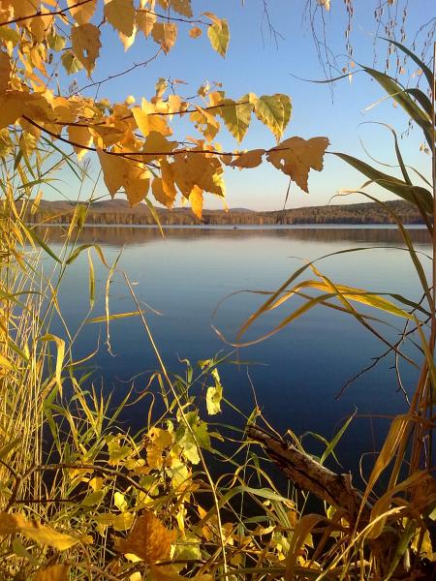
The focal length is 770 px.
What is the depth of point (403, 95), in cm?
225.0
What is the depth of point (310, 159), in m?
2.220
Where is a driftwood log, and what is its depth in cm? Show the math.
Location: (312, 474)
Edges: (247, 427), (368, 517)
Size in the image = √((368 − 247)² + (517 − 427)²) = 151 px
True size ≈ 45.0 cm
Depth = focal length × true size ÷ size in the image = 770 × 45.0 ÷ 151 = 229.5 cm
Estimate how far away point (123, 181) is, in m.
2.236
